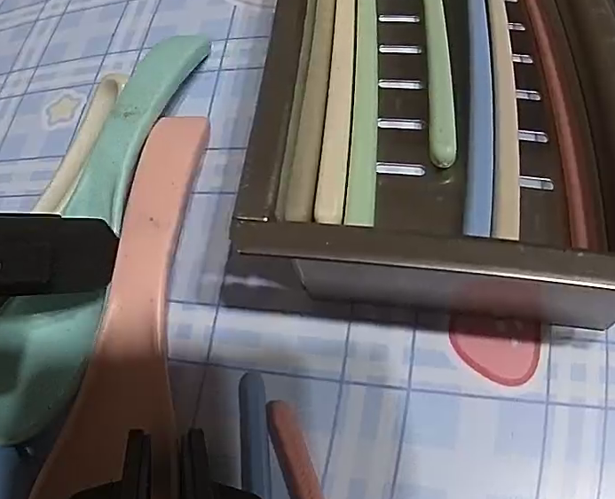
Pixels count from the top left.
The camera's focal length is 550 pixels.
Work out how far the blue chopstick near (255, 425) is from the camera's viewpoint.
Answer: roughly 12.7cm
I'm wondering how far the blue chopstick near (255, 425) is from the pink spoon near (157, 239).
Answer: roughly 5.3cm
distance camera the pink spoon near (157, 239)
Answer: roughly 13.6cm
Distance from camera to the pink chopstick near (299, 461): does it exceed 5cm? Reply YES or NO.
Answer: YES
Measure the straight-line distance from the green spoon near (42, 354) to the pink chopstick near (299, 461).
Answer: roughly 7.1cm
